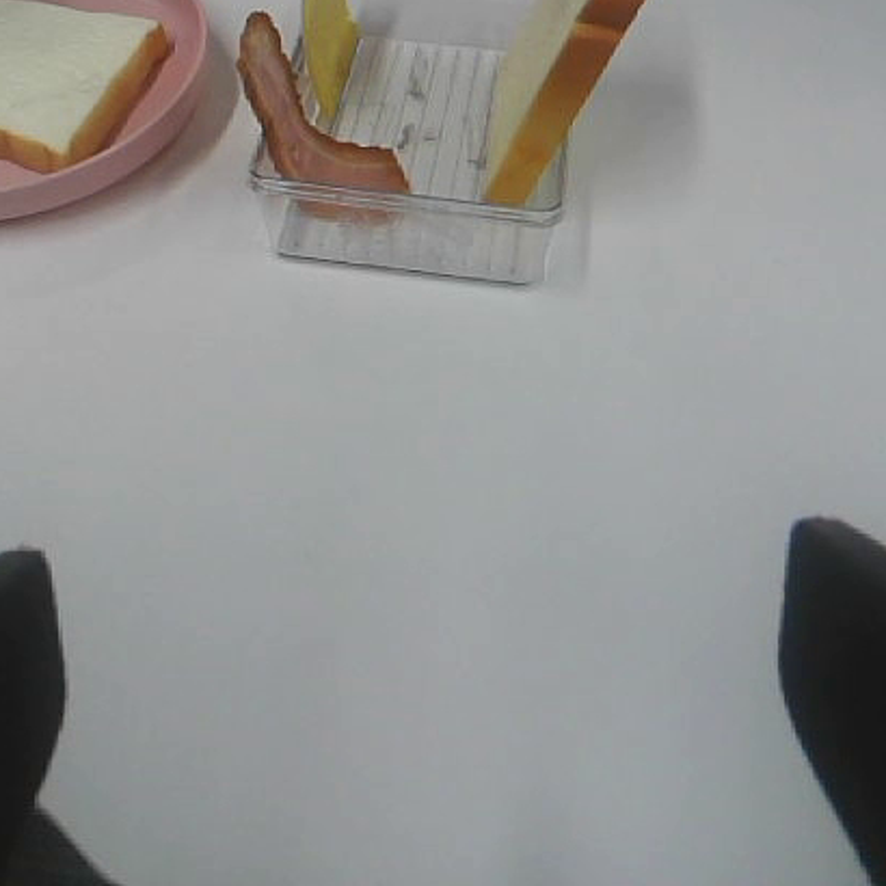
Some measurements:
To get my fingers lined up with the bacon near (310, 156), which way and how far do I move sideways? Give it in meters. 0.03 meters left
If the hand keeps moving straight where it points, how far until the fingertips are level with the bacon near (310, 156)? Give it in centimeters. 36 centimeters
